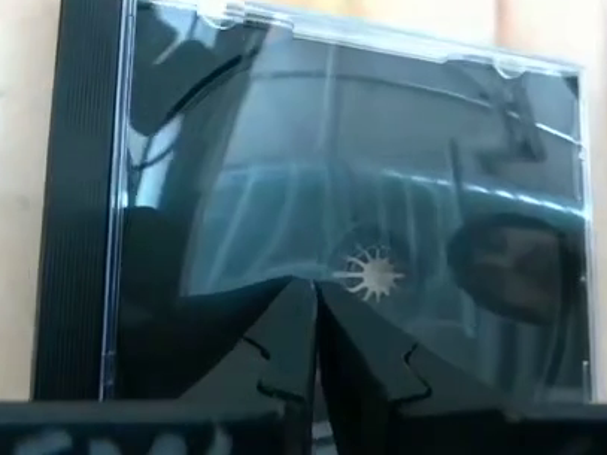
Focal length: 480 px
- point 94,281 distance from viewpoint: 3.8 inches
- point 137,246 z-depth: 4.0 inches
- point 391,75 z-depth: 4.9 inches
